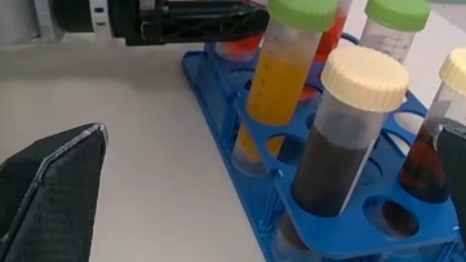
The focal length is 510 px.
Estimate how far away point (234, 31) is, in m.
0.309
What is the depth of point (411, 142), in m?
0.302
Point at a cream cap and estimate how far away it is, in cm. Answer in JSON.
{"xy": [359, 76], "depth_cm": 20.1}
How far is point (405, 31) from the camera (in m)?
0.281
